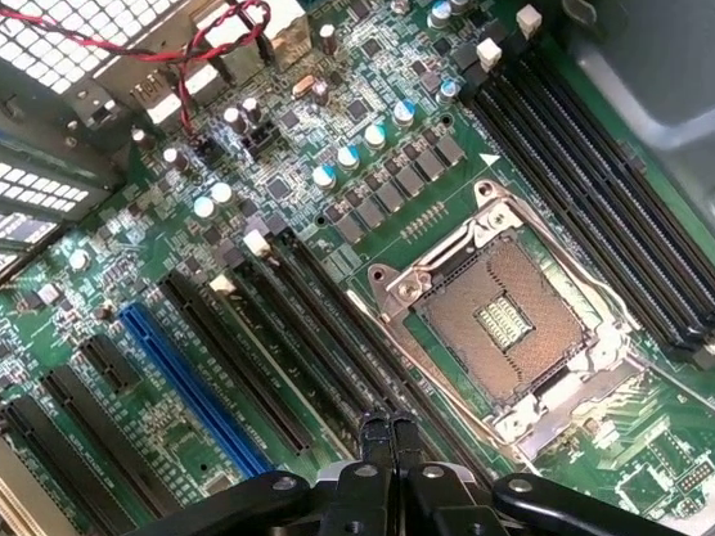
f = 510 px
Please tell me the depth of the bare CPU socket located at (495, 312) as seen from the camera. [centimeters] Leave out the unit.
20.8

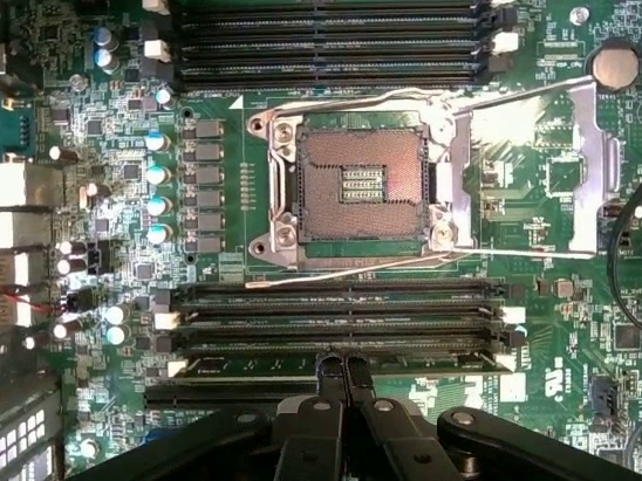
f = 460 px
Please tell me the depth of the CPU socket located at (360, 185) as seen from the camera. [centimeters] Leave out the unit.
20.8

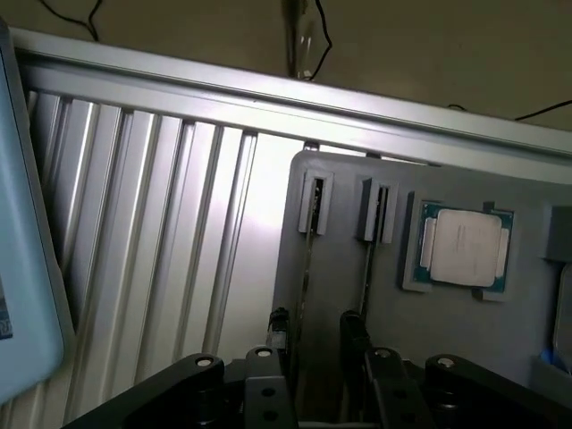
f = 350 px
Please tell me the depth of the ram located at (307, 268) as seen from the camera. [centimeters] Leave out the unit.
21.1

